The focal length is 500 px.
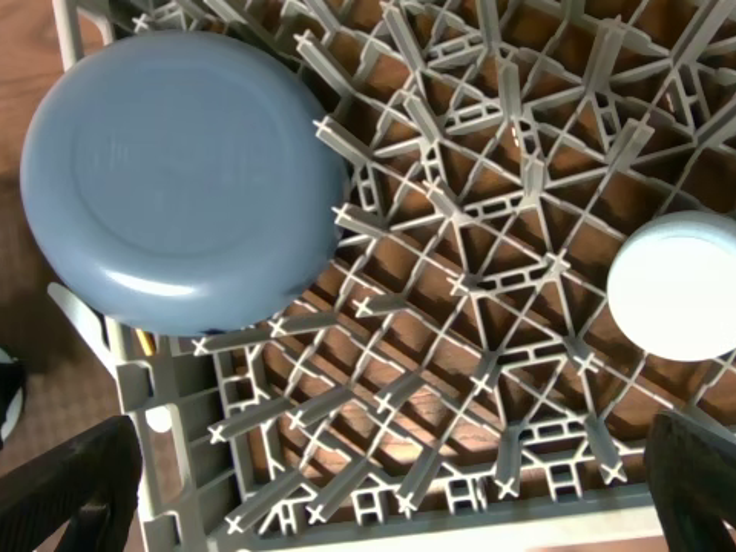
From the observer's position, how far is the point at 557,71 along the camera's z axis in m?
0.314

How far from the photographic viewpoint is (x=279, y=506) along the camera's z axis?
364mm

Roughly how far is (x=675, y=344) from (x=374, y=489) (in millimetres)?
228

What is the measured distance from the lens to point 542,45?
0.328 metres

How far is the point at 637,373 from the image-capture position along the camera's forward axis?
0.297 m

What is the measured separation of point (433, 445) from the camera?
0.342 metres

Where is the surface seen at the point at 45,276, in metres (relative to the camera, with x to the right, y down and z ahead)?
(-0.288, 0.001, 0.458)

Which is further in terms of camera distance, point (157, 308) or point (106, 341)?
point (106, 341)

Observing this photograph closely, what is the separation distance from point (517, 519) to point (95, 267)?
0.964ft

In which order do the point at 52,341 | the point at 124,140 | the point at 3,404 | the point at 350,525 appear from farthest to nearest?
1. the point at 52,341
2. the point at 3,404
3. the point at 350,525
4. the point at 124,140

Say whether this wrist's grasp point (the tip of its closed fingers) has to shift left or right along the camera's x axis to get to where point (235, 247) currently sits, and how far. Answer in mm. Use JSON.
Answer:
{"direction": "left", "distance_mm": 80}

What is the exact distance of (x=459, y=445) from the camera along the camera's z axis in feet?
1.119

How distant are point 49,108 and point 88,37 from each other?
0.127 m

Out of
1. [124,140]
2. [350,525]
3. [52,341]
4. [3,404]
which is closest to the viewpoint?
[124,140]

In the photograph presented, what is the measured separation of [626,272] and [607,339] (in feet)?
0.410

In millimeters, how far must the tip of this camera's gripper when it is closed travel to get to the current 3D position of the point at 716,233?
167

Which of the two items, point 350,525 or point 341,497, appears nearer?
point 341,497

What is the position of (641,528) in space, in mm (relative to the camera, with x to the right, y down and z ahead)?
(163, 150, 285)

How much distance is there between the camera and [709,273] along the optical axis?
0.185 m

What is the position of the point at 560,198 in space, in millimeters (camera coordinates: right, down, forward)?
(127, -51, 321)

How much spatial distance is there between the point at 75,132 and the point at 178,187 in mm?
65

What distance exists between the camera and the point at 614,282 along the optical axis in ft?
0.679

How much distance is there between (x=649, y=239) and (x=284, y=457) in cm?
29.9

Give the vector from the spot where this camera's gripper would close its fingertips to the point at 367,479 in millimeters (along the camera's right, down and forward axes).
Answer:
(-5, 111, 262)

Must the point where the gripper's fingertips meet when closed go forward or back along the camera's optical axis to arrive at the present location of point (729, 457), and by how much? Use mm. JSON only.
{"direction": "back", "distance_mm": 27}

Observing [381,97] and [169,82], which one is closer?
[169,82]

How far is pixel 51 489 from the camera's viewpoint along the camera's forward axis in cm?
7.1
